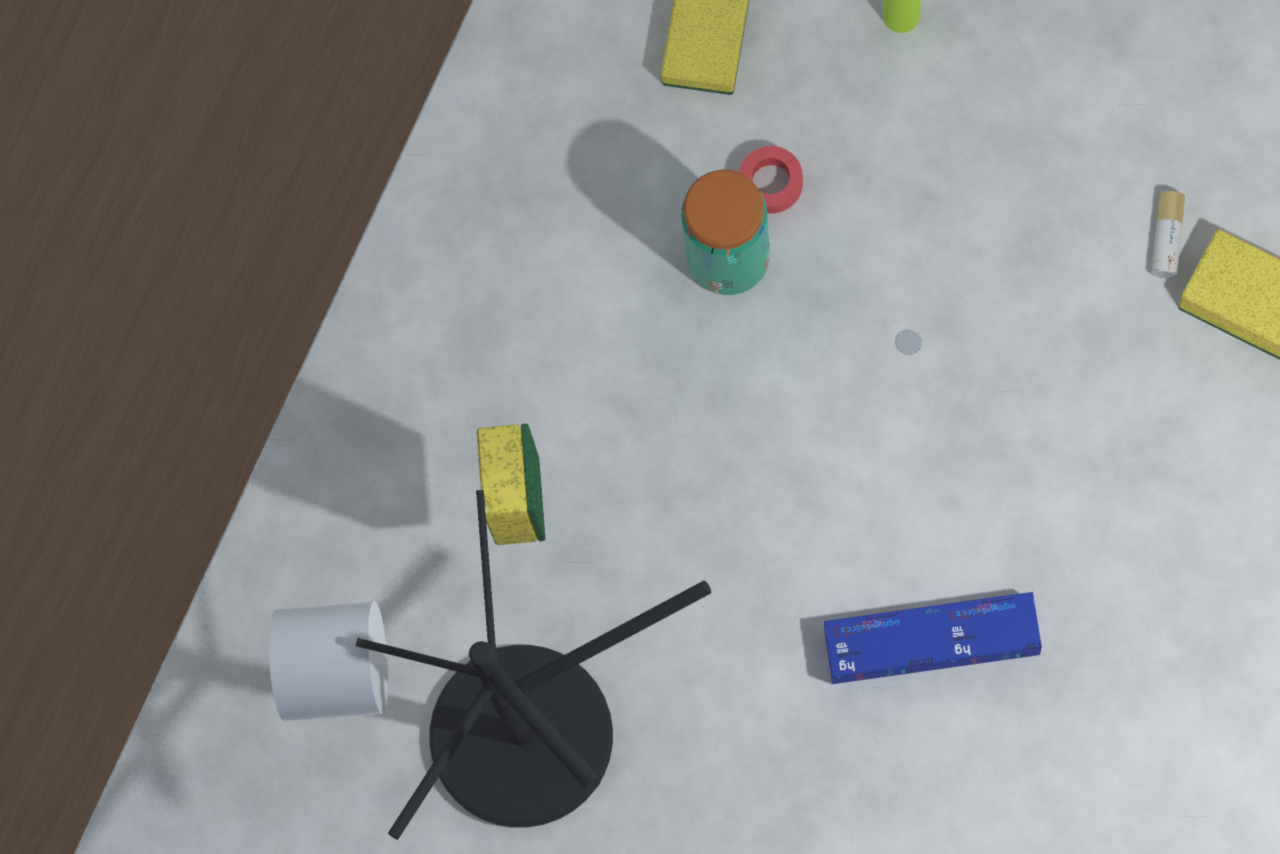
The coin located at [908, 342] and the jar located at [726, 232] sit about 0.2 m from each other.
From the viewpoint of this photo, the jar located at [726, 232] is 3.0 m away.
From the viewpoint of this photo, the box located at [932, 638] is 3.0 m away.
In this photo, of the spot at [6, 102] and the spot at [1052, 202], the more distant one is the spot at [6, 102].
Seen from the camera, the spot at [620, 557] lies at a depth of 3.1 m.
